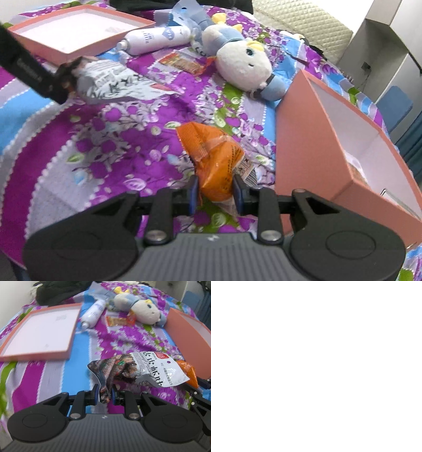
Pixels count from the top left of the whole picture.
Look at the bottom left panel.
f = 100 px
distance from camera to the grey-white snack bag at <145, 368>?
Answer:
It's 14 cm away.
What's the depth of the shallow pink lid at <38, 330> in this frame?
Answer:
32 cm.
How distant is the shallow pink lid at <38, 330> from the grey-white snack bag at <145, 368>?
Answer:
Somewhere around 40 cm.
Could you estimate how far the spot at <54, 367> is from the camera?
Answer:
Roughly 22 cm.
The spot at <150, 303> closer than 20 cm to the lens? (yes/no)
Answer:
no
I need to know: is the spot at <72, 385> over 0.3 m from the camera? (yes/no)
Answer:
no
